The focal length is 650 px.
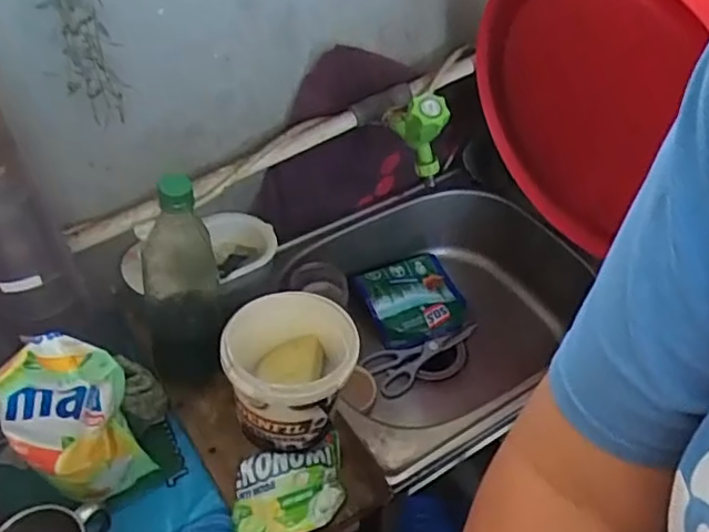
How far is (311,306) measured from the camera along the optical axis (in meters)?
0.69

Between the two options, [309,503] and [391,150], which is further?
[391,150]

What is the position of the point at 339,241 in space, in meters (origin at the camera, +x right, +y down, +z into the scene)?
(-0.023, -0.038, 0.988)

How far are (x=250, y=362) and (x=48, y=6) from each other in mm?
390

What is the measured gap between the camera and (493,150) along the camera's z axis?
1009mm

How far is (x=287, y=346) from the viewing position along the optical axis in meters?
0.70

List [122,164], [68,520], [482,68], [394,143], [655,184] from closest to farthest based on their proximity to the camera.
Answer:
[655,184], [68,520], [122,164], [482,68], [394,143]

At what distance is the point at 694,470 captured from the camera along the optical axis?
0.836 feet

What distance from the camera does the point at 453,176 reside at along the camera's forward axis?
1.02 metres

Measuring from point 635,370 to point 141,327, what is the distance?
23.86 inches

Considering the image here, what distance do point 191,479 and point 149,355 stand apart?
15.1 cm

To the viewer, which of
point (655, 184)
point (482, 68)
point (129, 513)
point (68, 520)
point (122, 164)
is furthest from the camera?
point (482, 68)

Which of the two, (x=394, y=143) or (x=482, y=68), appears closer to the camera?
(x=482, y=68)

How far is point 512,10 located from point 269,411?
0.53m

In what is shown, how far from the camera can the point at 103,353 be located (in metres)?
0.55

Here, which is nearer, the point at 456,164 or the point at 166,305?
the point at 166,305

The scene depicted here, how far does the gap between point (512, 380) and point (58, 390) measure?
2.111 ft

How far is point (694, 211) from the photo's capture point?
246 millimetres

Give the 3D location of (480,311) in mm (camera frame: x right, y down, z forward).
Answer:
(202, 74, 1037)

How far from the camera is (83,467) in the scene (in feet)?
1.91

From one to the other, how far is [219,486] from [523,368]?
1.679 feet

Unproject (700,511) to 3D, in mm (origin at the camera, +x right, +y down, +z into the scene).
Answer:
(131, 93, 243)

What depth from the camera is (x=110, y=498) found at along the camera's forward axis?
25.99 inches
